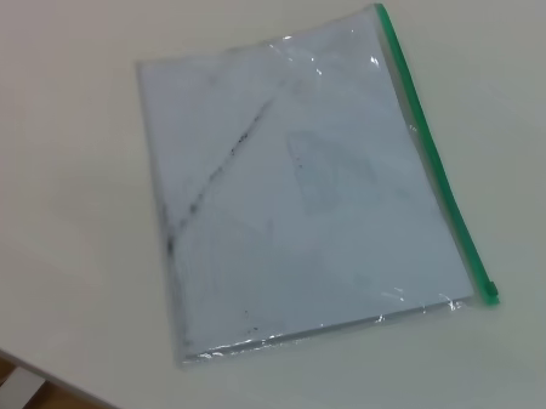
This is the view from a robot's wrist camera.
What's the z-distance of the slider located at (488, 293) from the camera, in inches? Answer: 22.1in
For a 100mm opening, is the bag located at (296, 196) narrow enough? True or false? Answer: False
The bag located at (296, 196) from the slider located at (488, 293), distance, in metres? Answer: 0.175m
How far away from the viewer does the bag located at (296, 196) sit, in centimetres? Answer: 60.2cm
